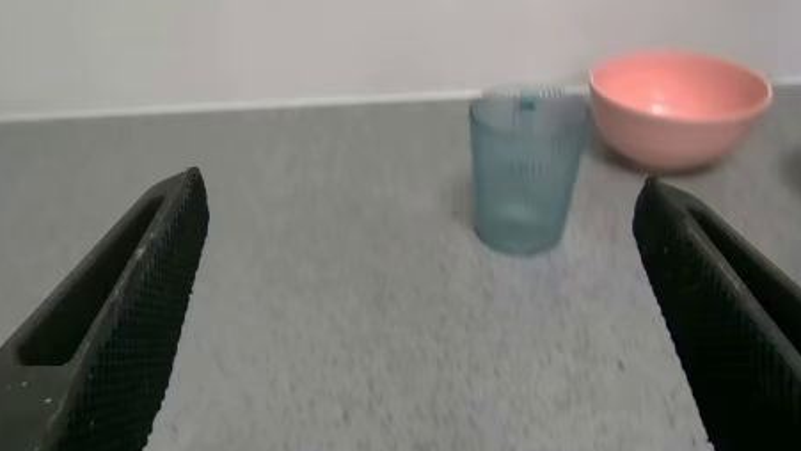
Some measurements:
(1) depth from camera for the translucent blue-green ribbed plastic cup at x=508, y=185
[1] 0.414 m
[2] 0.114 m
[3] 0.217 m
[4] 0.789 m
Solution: 1
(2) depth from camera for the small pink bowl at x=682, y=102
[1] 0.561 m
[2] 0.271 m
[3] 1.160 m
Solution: 1
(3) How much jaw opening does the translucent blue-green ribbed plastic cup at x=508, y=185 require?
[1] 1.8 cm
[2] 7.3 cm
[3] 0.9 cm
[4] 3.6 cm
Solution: 2
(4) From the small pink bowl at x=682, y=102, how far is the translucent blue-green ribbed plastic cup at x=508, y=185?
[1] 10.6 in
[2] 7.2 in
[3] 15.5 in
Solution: 1
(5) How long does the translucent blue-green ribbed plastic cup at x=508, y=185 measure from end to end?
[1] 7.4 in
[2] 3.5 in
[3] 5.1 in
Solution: 3
